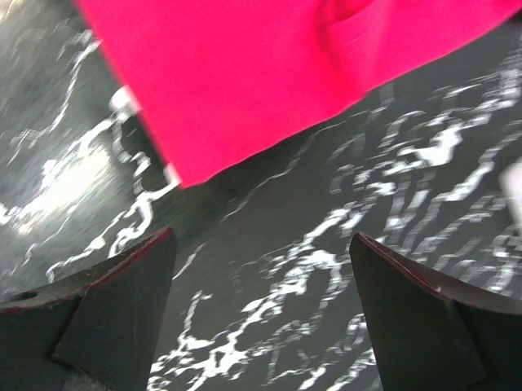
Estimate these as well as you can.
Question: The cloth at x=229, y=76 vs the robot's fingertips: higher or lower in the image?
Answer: Higher.

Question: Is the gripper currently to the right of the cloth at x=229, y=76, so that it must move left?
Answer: yes

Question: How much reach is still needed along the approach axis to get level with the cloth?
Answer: Approx. 3.7 in.

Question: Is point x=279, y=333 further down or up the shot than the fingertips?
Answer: Down.

